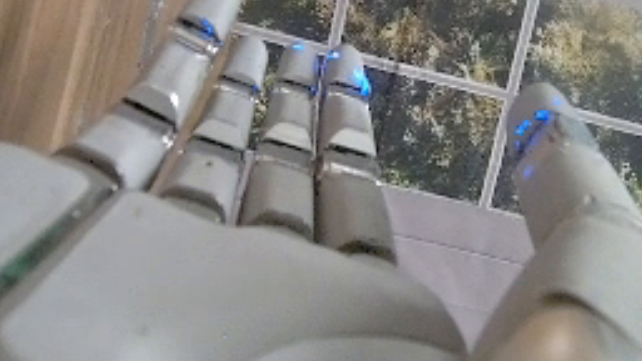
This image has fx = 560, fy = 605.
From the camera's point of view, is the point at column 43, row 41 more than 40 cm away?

No

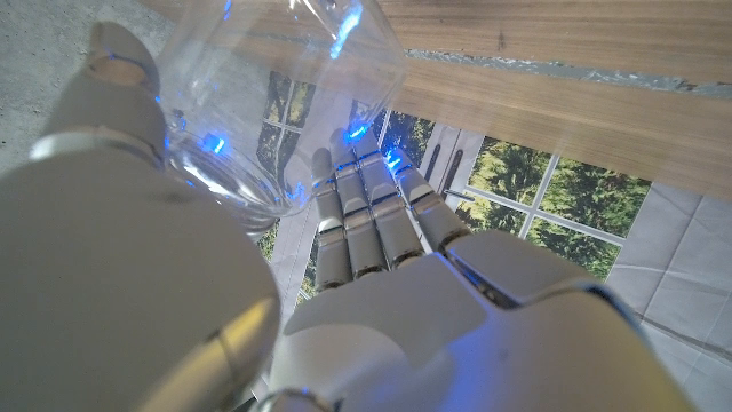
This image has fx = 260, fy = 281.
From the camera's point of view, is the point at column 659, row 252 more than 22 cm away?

Yes

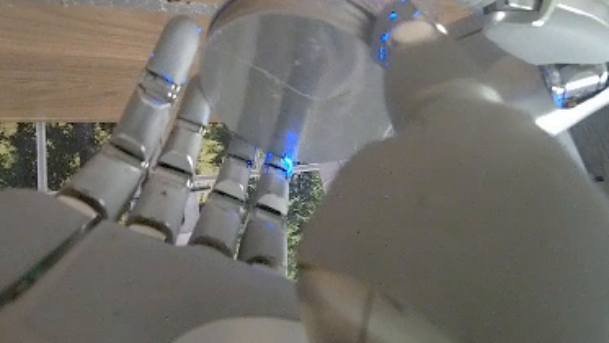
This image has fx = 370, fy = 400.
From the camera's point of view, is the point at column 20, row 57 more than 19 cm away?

Yes

